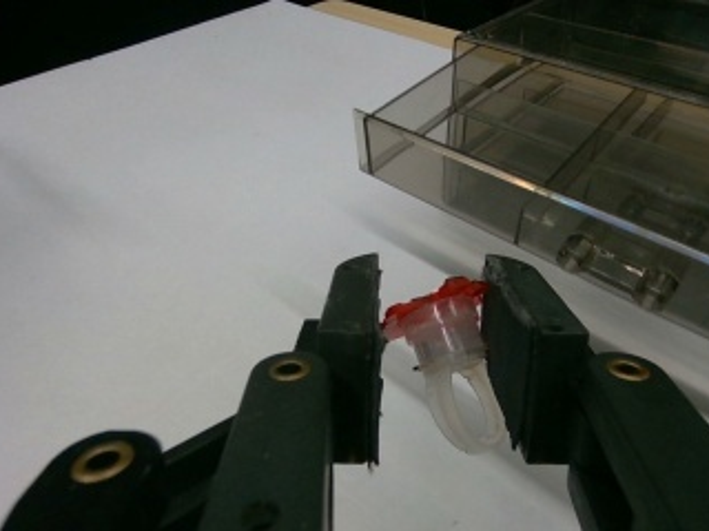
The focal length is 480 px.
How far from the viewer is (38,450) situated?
20.5 cm

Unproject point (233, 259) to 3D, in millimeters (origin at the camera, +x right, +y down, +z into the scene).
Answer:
(-67, -3, 277)

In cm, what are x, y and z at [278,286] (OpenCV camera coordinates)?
(-4.0, 1.1, 26.1)

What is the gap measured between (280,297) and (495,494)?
139mm

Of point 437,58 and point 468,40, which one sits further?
point 437,58

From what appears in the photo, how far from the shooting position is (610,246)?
143mm

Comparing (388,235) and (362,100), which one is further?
(362,100)

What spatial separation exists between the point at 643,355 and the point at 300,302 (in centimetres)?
16.7

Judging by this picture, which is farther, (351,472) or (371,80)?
(371,80)

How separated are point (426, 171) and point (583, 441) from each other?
0.441 ft

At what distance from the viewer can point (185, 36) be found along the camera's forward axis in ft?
1.764

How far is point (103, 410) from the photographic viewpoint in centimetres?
21.5

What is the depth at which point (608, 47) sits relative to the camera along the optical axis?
0.262 m

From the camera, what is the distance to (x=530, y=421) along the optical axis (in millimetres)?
73

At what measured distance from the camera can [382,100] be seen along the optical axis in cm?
40.3

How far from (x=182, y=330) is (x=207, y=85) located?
0.286 metres

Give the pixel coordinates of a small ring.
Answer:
(444, 341)

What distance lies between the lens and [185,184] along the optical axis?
1.097ft
